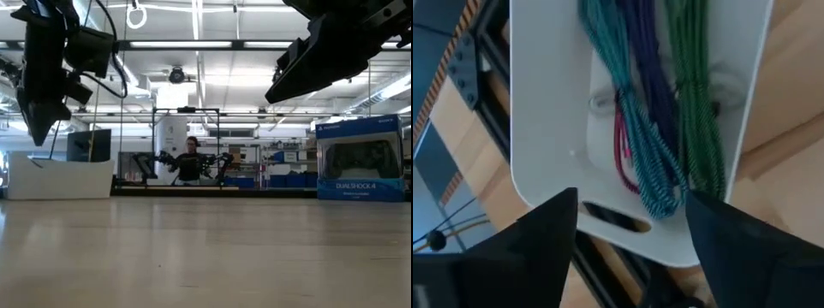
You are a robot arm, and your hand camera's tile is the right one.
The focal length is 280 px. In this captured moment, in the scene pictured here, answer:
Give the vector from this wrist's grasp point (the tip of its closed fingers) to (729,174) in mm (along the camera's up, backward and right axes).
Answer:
(9, -41, 52)

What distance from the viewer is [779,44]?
0.17 m

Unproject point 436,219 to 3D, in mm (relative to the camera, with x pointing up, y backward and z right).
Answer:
(-516, -2125, -1435)

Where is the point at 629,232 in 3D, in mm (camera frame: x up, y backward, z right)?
(-52, -183, 7)

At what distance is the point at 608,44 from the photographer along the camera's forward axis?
7.41 inches

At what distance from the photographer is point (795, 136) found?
0.17m

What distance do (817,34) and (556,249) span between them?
0.18m

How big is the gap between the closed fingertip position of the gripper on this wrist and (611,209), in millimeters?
131

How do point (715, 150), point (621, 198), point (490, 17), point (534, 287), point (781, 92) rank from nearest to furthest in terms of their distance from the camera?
point (534, 287) → point (715, 150) → point (781, 92) → point (621, 198) → point (490, 17)

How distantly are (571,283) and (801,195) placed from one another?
22.7 cm

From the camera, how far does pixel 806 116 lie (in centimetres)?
16.9

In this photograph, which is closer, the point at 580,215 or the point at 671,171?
the point at 671,171

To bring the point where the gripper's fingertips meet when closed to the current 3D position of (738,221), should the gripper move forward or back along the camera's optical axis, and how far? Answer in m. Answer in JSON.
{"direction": "back", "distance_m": 0.032}

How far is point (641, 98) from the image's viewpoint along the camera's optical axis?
0.644 feet

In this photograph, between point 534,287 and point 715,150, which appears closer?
point 534,287

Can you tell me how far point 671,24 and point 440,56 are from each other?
2.02m

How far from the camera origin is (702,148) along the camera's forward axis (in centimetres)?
15.6

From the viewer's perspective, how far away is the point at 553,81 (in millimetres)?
194

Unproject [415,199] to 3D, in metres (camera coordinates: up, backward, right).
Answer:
(-0.381, -2.239, -1.694)

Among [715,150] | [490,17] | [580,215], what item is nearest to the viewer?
[715,150]

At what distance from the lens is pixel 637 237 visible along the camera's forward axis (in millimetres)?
178

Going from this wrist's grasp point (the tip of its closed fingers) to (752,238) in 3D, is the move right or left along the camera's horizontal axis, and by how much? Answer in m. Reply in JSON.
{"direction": "right", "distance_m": 0.026}

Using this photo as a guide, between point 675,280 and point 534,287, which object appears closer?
point 534,287

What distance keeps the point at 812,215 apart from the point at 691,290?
109 millimetres

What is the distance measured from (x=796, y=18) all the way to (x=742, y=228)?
0.15 meters

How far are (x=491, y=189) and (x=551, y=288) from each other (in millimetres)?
297

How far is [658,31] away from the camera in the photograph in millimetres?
193
